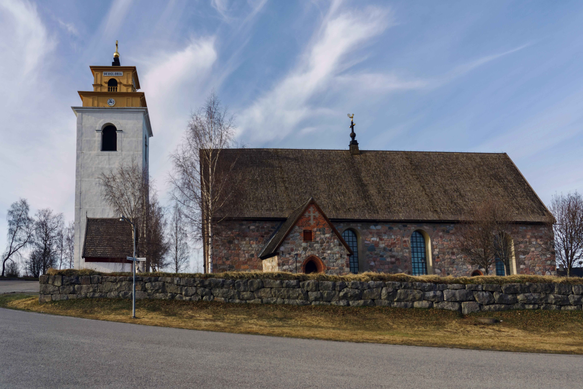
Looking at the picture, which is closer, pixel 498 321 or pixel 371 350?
pixel 371 350

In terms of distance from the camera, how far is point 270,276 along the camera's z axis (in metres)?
18.5

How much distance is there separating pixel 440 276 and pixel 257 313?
9.20m

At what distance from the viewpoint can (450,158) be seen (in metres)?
31.9

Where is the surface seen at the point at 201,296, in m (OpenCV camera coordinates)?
(-3.86, 4.39, 18.36)

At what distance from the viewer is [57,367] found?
26.3ft

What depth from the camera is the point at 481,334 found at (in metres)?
15.4

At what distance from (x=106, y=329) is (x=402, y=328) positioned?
10.2m

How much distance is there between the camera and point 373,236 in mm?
26312

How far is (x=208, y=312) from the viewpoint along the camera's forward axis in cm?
1712

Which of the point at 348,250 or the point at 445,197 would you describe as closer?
the point at 348,250

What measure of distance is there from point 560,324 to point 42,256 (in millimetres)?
63418

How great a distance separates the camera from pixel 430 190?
94.6 ft

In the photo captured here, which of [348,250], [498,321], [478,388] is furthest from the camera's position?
[348,250]

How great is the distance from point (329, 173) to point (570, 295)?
15726 millimetres

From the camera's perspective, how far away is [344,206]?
2680 centimetres

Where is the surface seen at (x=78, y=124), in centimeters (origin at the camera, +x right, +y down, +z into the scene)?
(-1543, -508, 3105)

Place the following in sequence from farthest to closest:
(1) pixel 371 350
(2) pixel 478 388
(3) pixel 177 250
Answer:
(3) pixel 177 250 > (1) pixel 371 350 > (2) pixel 478 388

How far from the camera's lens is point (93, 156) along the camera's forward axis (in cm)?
3083

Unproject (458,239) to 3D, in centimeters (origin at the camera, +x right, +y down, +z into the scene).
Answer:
(1029, 277, 2634)

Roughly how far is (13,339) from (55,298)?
8.79 meters

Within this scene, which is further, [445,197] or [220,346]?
[445,197]

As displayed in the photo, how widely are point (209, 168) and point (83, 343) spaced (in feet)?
49.4
